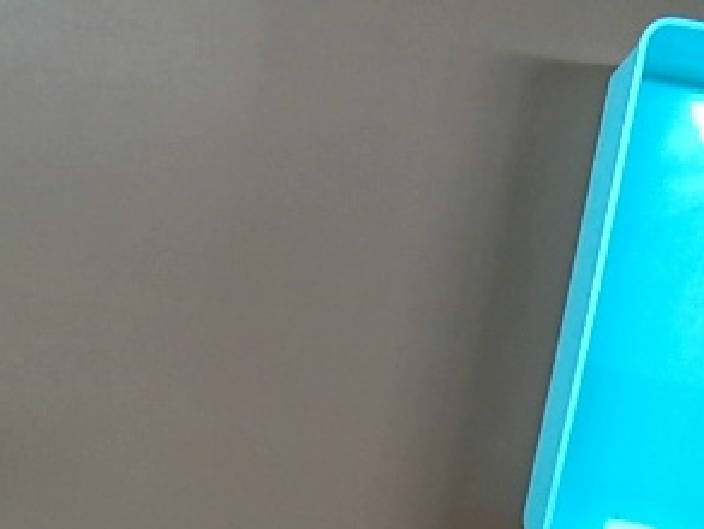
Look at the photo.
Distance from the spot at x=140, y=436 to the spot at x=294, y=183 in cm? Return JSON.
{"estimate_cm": 19.1}

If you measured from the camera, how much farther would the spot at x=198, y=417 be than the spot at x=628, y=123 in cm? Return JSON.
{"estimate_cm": 10.7}

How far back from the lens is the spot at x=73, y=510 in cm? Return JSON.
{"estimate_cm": 60.5}

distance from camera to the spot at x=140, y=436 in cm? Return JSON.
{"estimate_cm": 60.0}

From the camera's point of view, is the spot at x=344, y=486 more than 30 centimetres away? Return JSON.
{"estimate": true}

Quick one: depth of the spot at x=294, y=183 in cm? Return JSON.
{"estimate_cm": 58.5}

